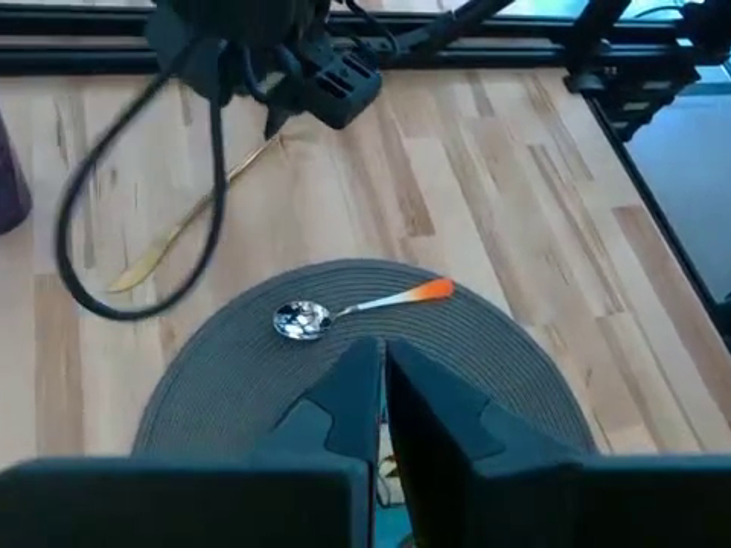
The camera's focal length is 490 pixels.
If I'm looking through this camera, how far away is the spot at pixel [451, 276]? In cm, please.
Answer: 47 cm
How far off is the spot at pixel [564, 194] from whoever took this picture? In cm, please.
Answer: 56 cm
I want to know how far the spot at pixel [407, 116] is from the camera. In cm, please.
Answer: 55 cm
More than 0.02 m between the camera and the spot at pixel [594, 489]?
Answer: yes
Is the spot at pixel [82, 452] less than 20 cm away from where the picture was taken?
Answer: no
